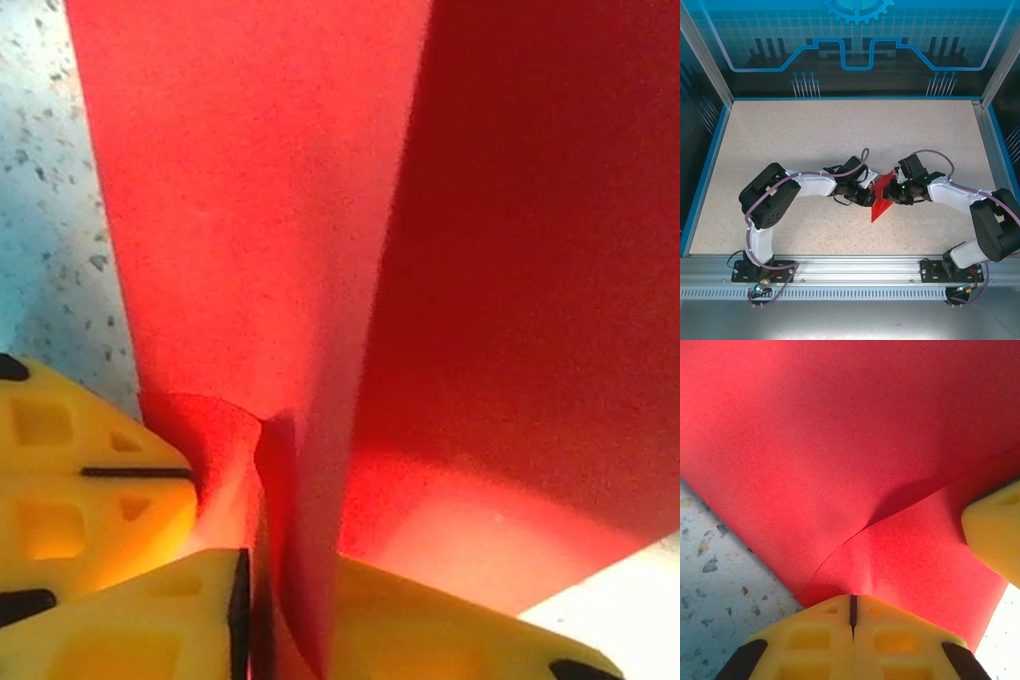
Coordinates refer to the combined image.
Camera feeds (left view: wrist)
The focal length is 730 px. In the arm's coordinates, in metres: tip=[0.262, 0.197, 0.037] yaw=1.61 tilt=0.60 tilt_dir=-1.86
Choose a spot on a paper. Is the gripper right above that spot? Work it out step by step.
Paper: pixel (551, 232)
Spot straight below the gripper: (343, 509)
Offset right in the picture ≈ 0.025 m
Offset up in the picture ≈ 0.044 m
Picture right, in the arm's axes = (cos(yaw), sin(yaw)) = (cos(1.61), sin(1.61)) = (-0.039, 0.999)
Picture up, in the arm's axes = (-sin(yaw), cos(yaw)) = (-0.999, -0.039)
Move = offset right * picture right + offset up * picture up = 0.025 * (-0.039, 0.999) + 0.044 * (-0.999, -0.039) = (-0.045, 0.023) m
Target = tip + move = (0.262, 0.197) + (-0.045, 0.023) = (0.217, 0.220) m
Length of the move = sqrt((-0.045)^2 + 0.023^2) = 0.051 m
Lined up (within 0.02 m)? 0.051 >= 0.02, so no
